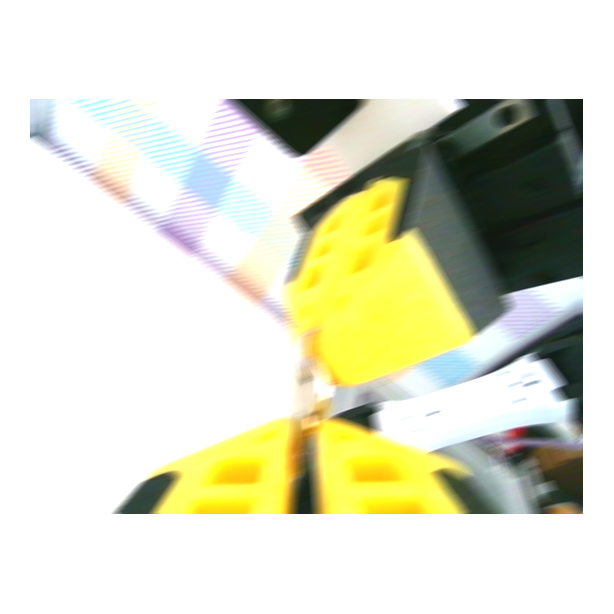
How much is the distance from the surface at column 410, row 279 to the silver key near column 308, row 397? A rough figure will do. 4cm
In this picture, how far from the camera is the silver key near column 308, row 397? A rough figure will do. 8cm
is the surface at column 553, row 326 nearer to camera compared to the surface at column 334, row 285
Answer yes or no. no
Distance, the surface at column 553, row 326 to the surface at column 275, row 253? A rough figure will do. 55cm
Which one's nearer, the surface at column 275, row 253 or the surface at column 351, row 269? the surface at column 351, row 269
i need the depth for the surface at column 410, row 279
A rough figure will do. 8cm
